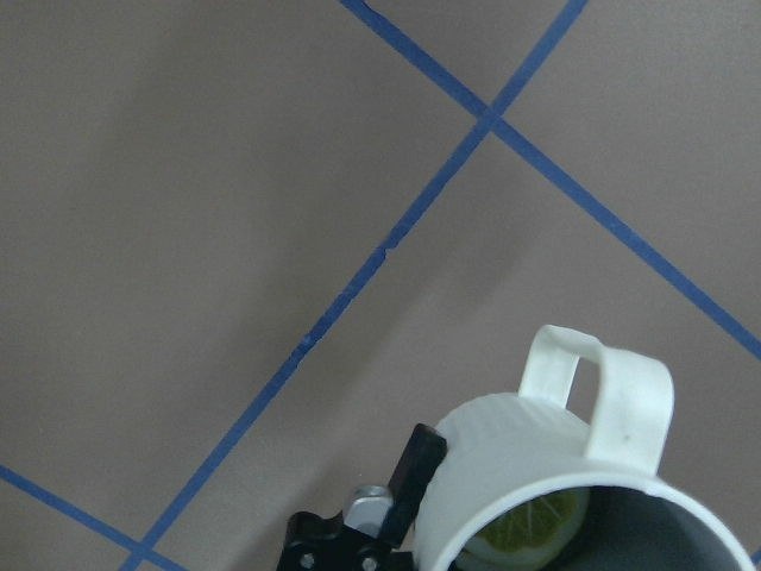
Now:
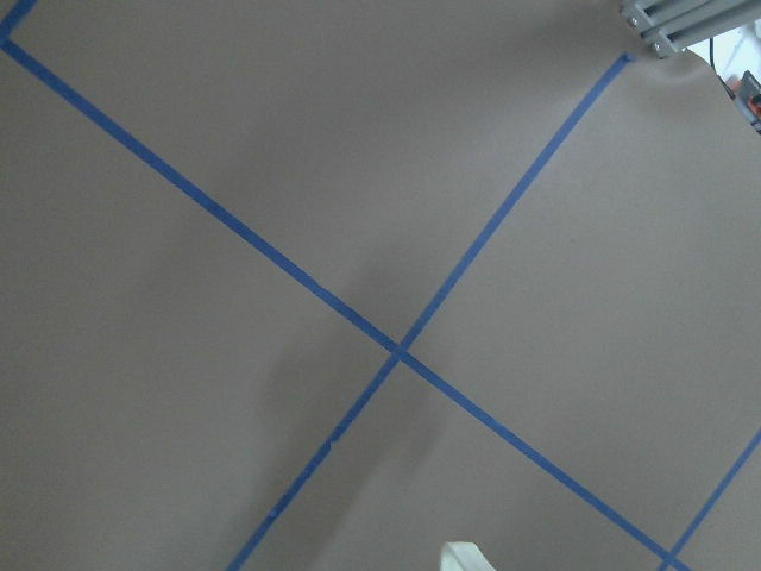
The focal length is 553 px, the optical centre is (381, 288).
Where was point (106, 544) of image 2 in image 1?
[99, 360]
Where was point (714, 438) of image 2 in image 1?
out of view
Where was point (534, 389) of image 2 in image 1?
[695, 189]
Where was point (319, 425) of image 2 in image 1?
[370, 222]
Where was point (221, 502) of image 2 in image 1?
[240, 319]
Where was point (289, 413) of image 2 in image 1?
[328, 202]
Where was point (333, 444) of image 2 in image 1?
[390, 251]
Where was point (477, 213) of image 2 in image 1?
out of view
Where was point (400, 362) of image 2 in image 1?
[490, 133]
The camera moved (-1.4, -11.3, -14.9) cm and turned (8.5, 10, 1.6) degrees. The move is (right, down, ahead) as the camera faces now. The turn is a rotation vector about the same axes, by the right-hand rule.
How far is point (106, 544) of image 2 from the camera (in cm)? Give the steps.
Same point in image 1: (99, 360)
Lens distortion: small
Without the rotation = (99, 360) rotated by (-8.5, -10, -1.6) degrees = (-45, 471)
Shift in x = -45 − 106 = -151 px
Pixels from centre = -45 − 381 = -426 px
Depth = (focal length × move right − pixels from centre × move ahead) ÷ shift = (553 × (-1.4) − (-426) × (-14.9)) ÷ (-151) = (-774.2 − 6347.4) ÷ (-151) = -7121.6 ÷ (-151) = 47.2 cm
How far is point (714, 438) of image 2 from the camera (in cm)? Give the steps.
Same point in image 1: out of view, so can't triangulate
Estimated depth ≈ 59.9 cm
